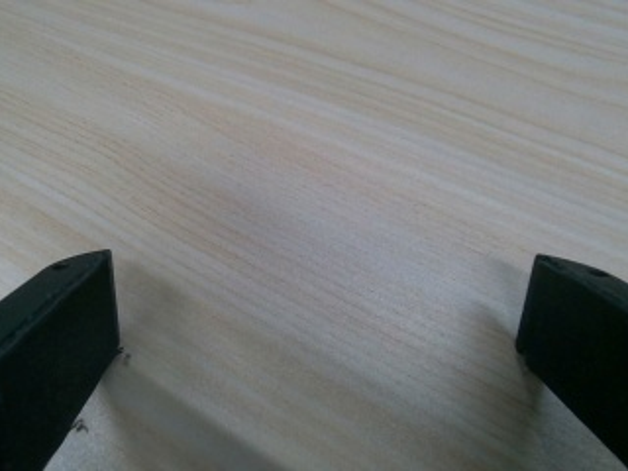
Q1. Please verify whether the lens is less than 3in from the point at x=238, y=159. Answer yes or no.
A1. no

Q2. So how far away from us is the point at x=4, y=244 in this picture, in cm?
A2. 10.5cm

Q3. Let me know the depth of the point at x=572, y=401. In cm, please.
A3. 8.0cm

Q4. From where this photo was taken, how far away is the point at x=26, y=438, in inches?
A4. 2.1in

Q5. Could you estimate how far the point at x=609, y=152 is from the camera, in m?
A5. 0.134m

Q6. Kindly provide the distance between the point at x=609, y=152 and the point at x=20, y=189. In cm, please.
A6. 17.1cm

